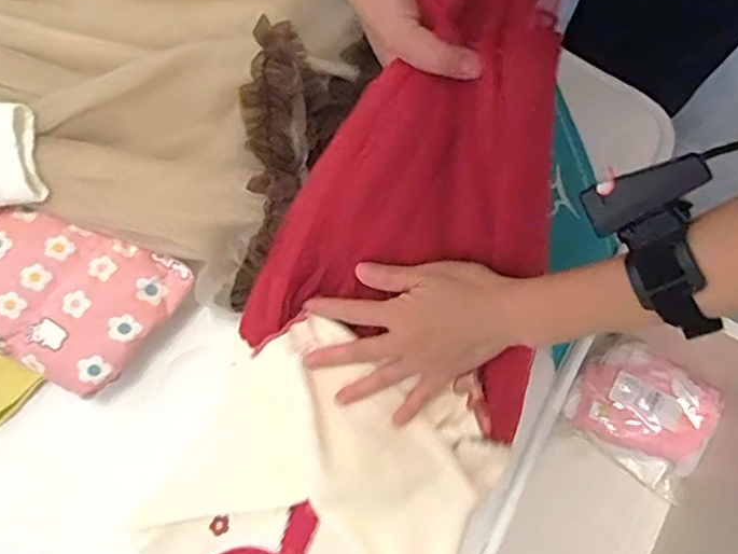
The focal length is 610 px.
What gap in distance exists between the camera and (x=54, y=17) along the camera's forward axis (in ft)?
1.612

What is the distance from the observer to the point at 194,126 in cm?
48.9

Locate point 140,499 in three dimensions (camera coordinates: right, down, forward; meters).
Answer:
(-0.179, 0.178, 0.498)

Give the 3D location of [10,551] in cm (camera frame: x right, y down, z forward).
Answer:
(-27.5, 21.3, 49.3)

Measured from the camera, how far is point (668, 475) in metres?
0.798

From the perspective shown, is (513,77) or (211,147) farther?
(211,147)

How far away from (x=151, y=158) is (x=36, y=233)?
0.104m

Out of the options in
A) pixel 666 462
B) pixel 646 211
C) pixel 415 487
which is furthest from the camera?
pixel 666 462

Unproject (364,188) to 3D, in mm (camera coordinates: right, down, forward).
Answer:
(-1, -57, 394)

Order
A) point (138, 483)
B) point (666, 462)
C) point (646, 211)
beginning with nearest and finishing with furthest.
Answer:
point (646, 211) → point (138, 483) → point (666, 462)

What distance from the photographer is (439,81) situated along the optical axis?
36.6cm

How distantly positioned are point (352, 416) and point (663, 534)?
1.952 feet

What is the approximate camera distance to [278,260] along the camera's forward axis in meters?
0.429

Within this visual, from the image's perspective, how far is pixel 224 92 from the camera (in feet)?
1.577

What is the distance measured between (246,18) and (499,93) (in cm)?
22.4

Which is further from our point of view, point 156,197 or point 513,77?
point 156,197

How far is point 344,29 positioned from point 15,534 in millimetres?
470

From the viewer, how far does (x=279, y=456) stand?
47.8 cm

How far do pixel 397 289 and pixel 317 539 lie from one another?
0.668ft

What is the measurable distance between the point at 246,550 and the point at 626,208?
14.75 inches

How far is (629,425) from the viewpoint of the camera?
797 millimetres

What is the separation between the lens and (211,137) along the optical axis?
493mm
